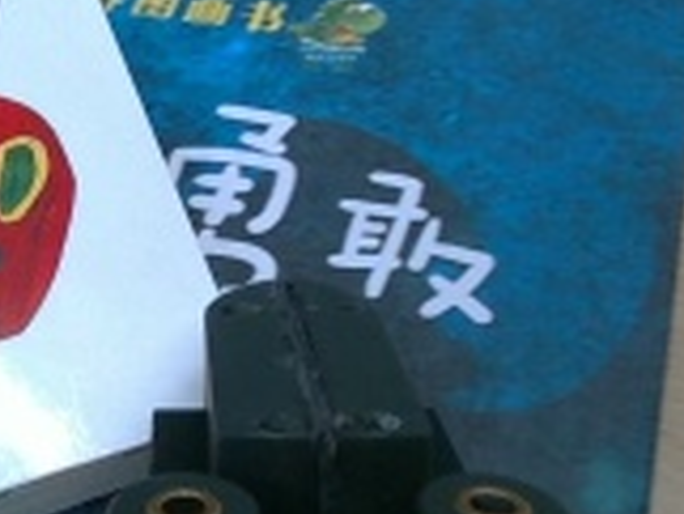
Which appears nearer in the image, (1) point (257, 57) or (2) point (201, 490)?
(2) point (201, 490)

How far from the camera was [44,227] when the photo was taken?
11.6cm

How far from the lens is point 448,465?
8.0 cm

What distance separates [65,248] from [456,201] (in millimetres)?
53

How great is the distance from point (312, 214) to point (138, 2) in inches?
2.14

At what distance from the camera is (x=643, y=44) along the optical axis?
146mm

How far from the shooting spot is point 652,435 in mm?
112

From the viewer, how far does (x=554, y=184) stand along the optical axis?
5.19 inches

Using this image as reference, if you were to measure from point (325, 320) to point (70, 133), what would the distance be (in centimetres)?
5.5

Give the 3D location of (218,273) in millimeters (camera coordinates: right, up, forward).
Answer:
(-17, -2, 125)

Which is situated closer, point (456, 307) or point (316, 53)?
point (456, 307)

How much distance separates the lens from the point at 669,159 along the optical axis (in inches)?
5.27

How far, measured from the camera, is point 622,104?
5.49 inches

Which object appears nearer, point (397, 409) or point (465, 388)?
point (397, 409)

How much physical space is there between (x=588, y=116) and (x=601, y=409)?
1.80 inches

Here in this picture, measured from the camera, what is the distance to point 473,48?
0.147m

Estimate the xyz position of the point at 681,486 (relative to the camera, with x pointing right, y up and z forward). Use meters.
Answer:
(0.048, -0.033, 0.139)

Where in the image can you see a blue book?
(409, 223)
